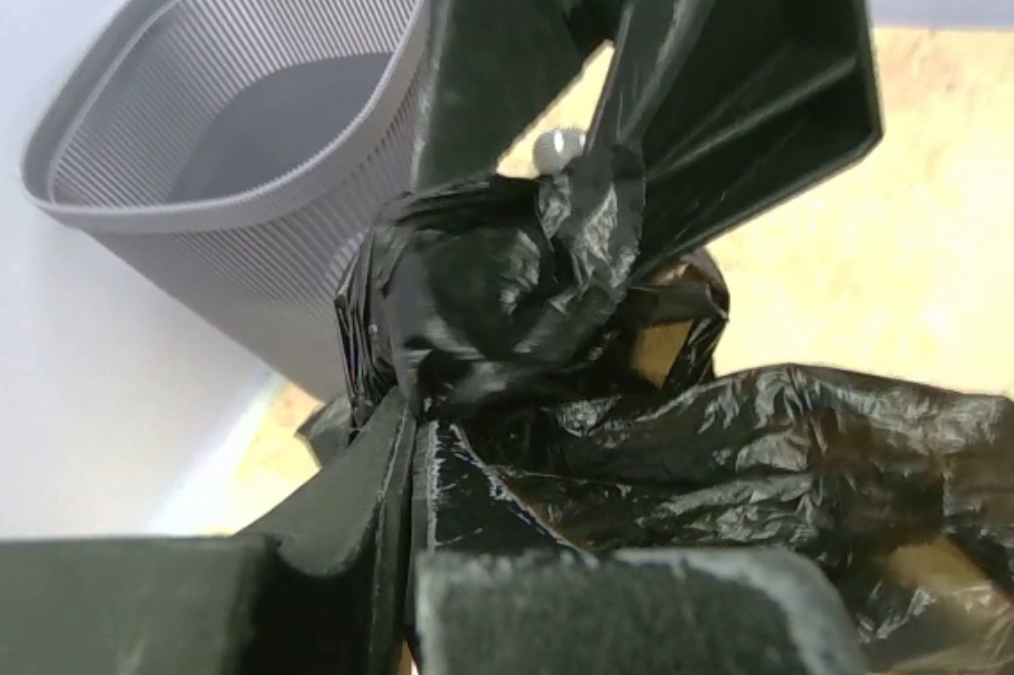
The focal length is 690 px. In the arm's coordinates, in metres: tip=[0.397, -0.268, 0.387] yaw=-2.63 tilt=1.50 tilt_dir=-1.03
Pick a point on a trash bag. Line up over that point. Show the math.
Trash bag: pixel (874, 477)
Spot straight below the gripper: (419, 403)
Offset right in the picture ≈ 0.088 m
Offset up in the picture ≈ -0.016 m
Picture right, in the arm's axes = (cos(yaw), sin(yaw)) = (cos(-2.63), sin(-2.63)) = (-0.872, -0.490)
Picture up, in the arm's axes = (-sin(yaw), cos(yaw)) = (0.490, -0.872)
Move = offset right × picture right + offset up × picture up = 0.088 × (-0.872, -0.490) + (-0.016) × (0.490, -0.872) = (-0.085, -0.029) m
New position = tip + move = (0.397, -0.268) + (-0.085, -0.029) = (0.312, -0.297) m
Length of the move = √((-0.085)² + (-0.029)²) = 0.090 m
Lined up already (within 0.02 m)? 0.090 ≥ 0.02, so no
